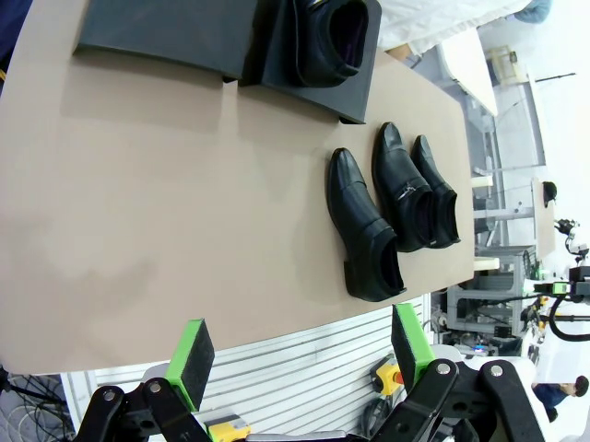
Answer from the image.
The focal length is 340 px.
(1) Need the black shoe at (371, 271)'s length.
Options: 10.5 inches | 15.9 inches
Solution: 10.5 inches
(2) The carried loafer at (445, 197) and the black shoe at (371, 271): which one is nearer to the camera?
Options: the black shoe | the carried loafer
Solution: the black shoe
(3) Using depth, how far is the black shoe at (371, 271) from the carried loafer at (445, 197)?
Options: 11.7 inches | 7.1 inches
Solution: 11.7 inches
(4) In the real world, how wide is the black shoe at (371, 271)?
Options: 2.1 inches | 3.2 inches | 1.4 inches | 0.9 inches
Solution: 3.2 inches
